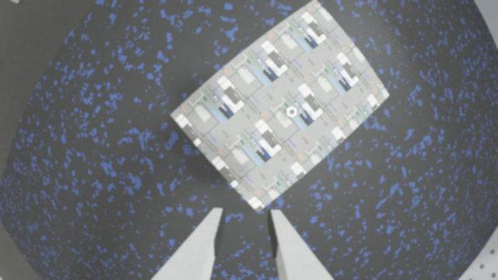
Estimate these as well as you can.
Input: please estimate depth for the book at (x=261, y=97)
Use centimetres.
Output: The camera is 22.6 centimetres from the book at (x=261, y=97).
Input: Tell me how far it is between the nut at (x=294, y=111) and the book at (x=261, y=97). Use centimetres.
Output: ~3.8 centimetres
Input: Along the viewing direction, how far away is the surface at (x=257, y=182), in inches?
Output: Its depth is about 9.4 inches.
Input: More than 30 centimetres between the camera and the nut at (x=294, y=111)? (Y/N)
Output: N.
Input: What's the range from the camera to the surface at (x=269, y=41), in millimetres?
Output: About 219 millimetres.
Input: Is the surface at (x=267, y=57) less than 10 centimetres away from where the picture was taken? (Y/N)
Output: N.
